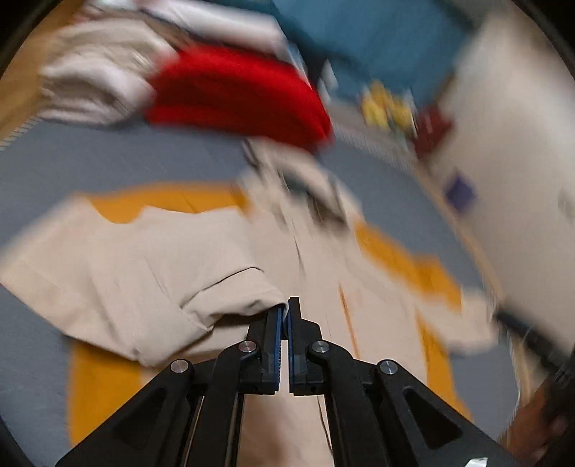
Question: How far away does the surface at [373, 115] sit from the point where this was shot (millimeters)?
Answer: Depth: 1054 mm.

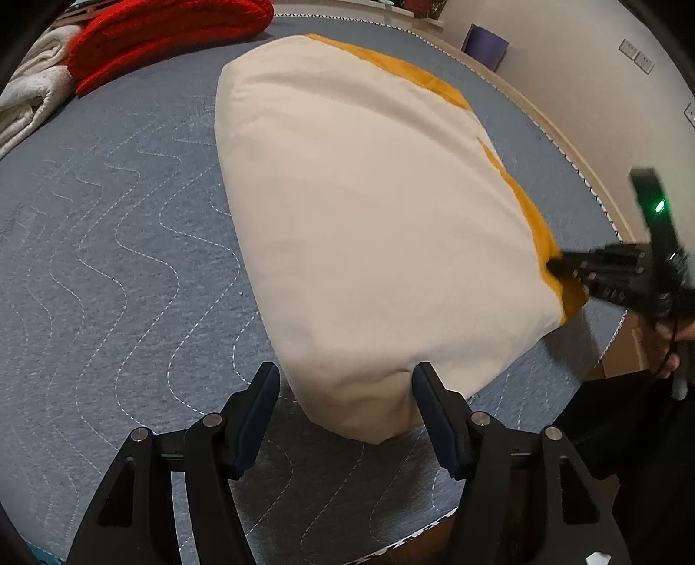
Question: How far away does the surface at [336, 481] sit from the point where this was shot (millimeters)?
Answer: Depth: 132 mm.

